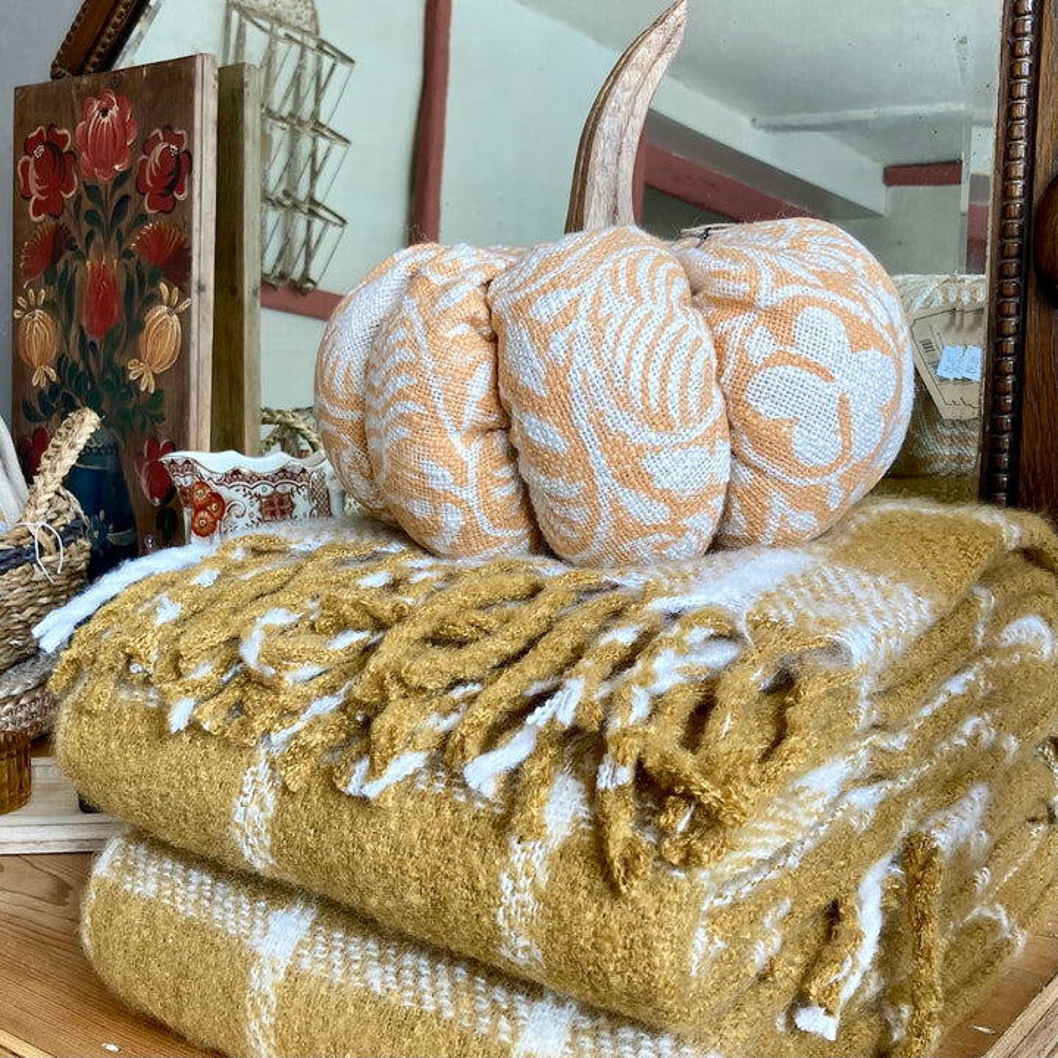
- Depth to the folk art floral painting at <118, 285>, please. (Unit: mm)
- About 1091 millimetres
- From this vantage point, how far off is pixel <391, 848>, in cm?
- About 59.1 centimetres
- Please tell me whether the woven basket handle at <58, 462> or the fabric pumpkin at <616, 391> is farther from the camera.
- The woven basket handle
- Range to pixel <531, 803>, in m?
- About 0.569 metres
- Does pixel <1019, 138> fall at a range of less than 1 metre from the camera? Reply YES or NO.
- YES
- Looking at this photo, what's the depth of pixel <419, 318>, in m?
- About 0.678 metres
